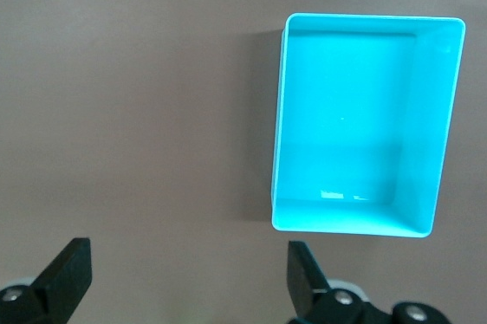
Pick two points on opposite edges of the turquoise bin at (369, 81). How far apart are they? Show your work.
Physical span ~ 31.9 cm
Edges: (360, 233), (374, 16)
Span in pixels = sqrt((374 - 360)**2 + (233 - 16)**2) = 217 px
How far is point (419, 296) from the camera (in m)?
0.632
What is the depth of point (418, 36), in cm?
54.1
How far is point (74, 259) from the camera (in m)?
0.132
